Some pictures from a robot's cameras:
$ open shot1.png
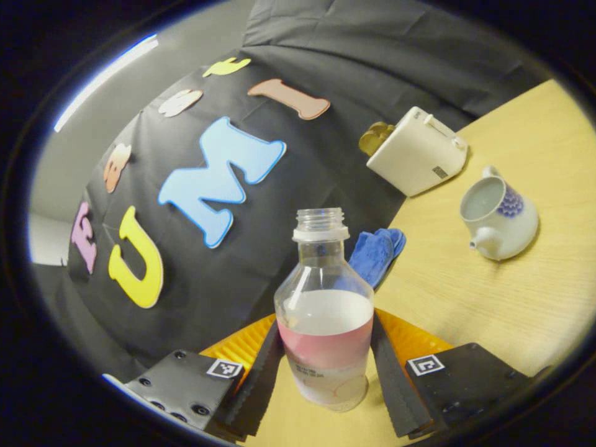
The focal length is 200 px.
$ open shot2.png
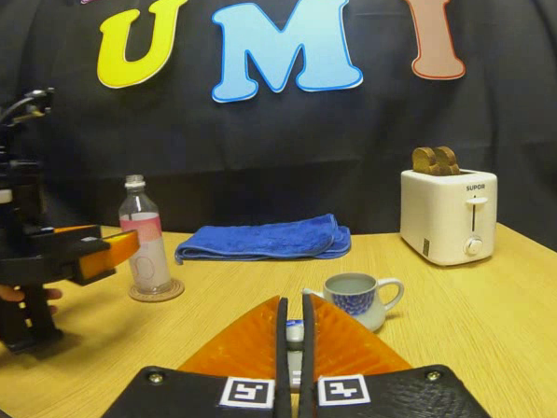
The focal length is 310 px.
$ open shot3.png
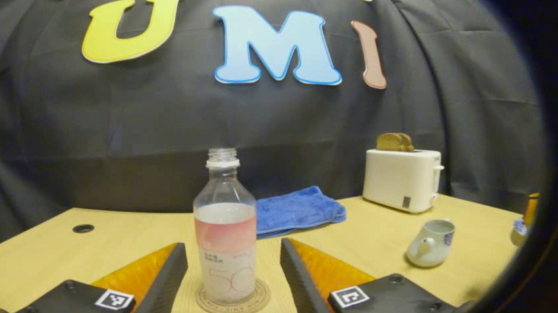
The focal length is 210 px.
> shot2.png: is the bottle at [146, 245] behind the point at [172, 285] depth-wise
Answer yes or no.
No
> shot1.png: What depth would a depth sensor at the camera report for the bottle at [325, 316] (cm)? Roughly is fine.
9 cm
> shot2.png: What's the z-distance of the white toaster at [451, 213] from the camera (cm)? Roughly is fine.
40 cm
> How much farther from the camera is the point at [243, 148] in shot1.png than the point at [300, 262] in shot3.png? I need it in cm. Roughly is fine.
43 cm
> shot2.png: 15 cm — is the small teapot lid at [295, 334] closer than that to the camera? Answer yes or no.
Yes
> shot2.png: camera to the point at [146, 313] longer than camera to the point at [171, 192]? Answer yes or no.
No
